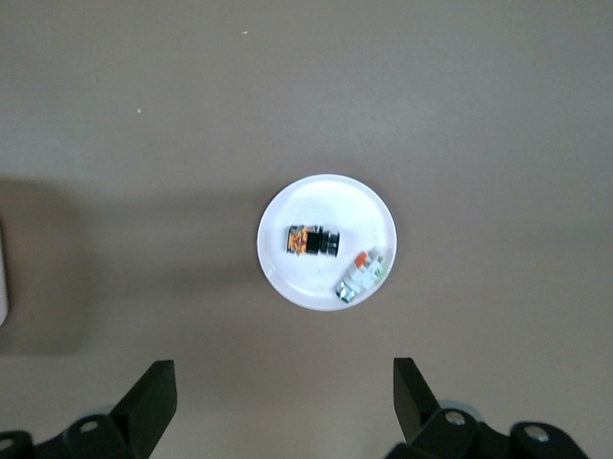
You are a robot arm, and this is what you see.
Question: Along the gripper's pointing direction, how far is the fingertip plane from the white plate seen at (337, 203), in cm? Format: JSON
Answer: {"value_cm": 34.2}

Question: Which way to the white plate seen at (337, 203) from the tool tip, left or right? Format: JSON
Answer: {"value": "right"}

